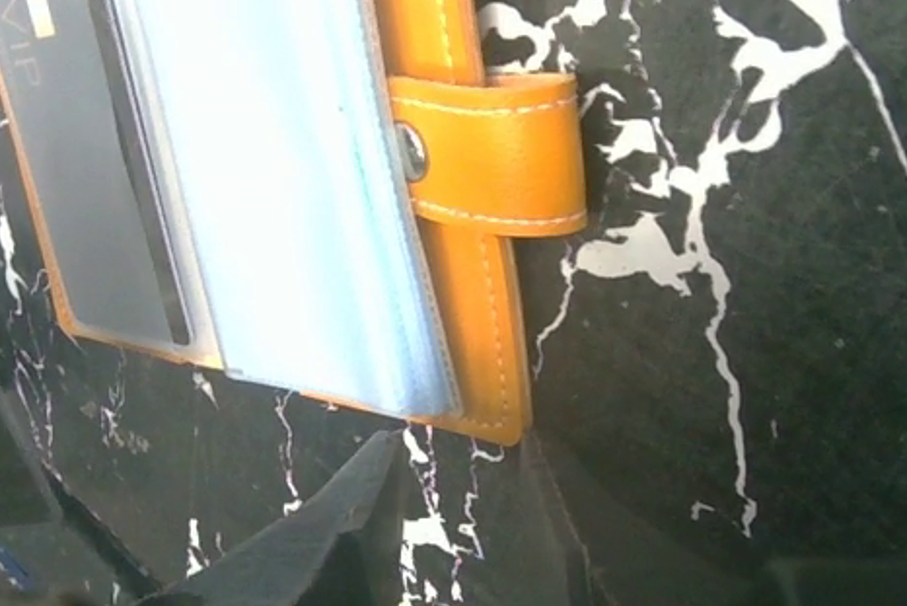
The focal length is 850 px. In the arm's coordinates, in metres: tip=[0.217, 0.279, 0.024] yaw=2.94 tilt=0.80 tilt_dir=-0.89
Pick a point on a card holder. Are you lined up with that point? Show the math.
Card holder: pixel (308, 193)
Where the gripper would land if it went straight down: (477, 438)
Offset right in the image ≈ -0.026 m
Offset up in the image ≈ 0.043 m
Image right, in the arm's axes = (cos(yaw), sin(yaw)) = (cos(2.94), sin(2.94)) = (-0.980, 0.200)
Image up, in the arm's axes = (-sin(yaw), cos(yaw)) = (-0.200, -0.980)
Move = offset right × image right + offset up × image up = -0.026 × (-0.980, 0.200) + 0.043 × (-0.200, -0.980) = (0.017, -0.047) m
Target = tip + move = (0.217, 0.279) + (0.017, -0.047) = (0.234, 0.232) m
Length of the move = √(0.017² + (-0.047)²) = 0.050 m
Lined up (within 0.02 m)? 0.050 ≥ 0.02, so no
